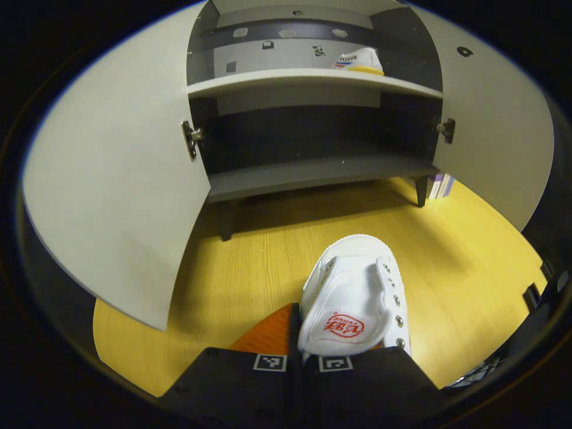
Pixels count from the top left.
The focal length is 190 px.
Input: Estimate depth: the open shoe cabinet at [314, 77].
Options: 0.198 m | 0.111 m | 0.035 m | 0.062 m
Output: 0.198 m
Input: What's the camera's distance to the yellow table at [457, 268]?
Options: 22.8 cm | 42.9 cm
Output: 22.8 cm
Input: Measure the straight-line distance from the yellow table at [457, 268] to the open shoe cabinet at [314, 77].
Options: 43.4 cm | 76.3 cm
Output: 43.4 cm
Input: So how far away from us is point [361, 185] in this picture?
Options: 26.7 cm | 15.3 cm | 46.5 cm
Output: 46.5 cm
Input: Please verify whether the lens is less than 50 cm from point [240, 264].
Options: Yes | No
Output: Yes
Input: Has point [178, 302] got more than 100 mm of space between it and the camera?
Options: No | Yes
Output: Yes
